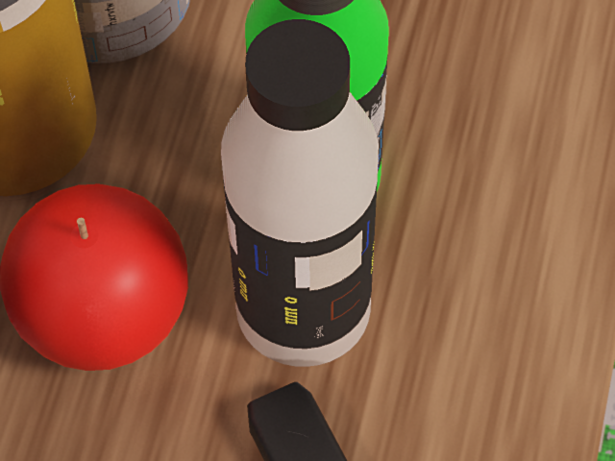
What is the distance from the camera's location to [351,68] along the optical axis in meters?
0.582

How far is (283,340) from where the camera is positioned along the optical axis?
62.1cm

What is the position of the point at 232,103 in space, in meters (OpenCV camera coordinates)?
(-0.029, -0.049, 0.692)

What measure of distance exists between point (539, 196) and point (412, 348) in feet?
0.259

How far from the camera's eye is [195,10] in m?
0.713

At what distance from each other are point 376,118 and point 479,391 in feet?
0.337

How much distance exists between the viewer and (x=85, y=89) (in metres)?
0.652

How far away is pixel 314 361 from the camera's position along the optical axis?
63.6 cm

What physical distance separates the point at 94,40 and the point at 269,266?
0.150m

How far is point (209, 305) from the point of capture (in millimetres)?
650

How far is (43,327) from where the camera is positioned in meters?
0.599

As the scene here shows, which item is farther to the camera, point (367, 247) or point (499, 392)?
point (499, 392)

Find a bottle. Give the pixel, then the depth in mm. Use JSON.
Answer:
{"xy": [301, 197], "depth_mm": 538}

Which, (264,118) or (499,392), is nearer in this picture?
(264,118)

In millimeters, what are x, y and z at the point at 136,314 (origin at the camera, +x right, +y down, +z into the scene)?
(-57, 28, 598)

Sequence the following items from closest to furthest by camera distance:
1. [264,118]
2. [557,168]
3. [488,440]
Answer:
1. [264,118]
2. [488,440]
3. [557,168]

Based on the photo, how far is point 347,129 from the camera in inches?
20.92

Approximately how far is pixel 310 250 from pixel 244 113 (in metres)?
0.053
